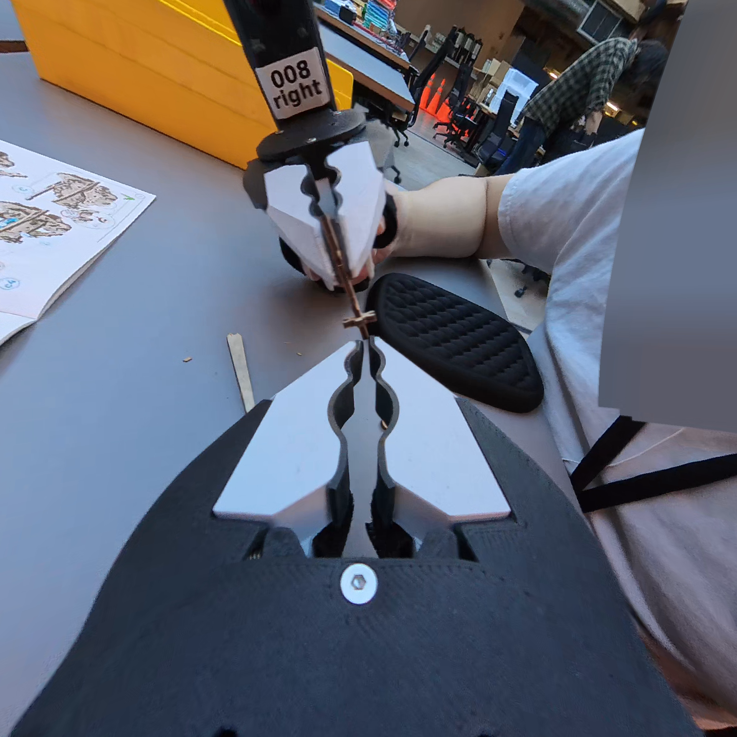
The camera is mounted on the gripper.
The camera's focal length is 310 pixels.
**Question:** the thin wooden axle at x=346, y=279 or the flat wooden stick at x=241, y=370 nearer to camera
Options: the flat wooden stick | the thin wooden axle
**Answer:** the thin wooden axle

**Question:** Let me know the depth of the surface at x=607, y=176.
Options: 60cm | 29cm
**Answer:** 29cm

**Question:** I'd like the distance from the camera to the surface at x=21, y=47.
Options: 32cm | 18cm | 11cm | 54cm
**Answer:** 32cm

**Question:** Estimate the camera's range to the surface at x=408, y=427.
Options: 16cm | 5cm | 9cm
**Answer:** 9cm

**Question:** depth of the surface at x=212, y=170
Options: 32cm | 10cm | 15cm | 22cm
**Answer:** 32cm

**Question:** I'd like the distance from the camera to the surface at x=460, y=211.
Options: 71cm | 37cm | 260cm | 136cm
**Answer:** 37cm

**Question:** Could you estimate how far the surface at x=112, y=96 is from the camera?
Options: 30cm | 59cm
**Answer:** 30cm

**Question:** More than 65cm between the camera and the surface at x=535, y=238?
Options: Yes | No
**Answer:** No

